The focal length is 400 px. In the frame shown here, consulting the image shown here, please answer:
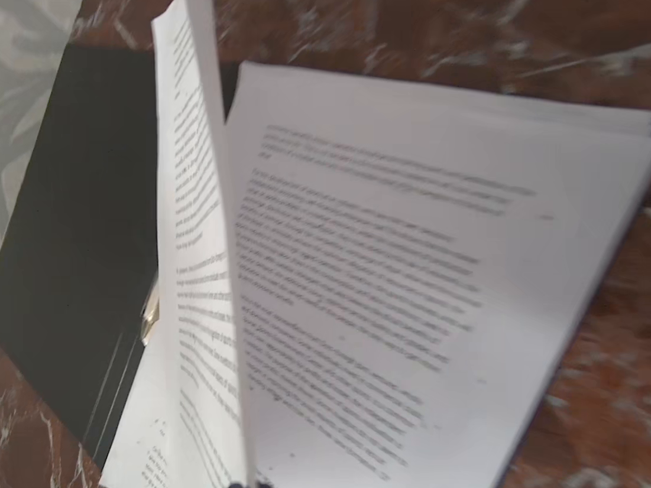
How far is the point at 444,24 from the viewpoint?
0.236 m

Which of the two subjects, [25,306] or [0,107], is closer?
[25,306]

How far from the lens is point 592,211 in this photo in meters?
0.189

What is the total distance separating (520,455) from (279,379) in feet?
0.384

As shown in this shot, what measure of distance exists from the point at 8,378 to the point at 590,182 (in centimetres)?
48.4

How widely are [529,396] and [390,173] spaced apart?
114mm

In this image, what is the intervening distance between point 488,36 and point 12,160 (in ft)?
1.750

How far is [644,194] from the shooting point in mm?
189

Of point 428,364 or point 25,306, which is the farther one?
point 25,306

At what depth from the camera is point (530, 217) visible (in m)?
0.195

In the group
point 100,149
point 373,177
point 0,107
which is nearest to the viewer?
point 373,177

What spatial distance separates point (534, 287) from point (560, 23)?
11.4 centimetres

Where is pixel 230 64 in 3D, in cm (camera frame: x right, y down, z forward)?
(-7.2, -12.2, 29.2)

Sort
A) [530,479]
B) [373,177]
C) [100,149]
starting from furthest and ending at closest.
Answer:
[100,149], [373,177], [530,479]

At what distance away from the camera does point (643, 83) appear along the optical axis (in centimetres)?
19.7

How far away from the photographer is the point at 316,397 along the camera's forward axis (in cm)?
21.7

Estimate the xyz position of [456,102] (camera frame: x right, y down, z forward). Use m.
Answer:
(0.061, -0.065, 0.221)

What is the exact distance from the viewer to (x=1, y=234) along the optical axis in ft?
1.532

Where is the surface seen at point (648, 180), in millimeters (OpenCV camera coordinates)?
(123, -22, 189)

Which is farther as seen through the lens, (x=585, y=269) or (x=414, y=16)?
(x=414, y=16)

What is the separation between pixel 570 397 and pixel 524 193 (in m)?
0.082

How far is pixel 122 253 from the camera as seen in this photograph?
30.7 cm

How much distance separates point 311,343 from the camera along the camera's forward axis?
22.4cm
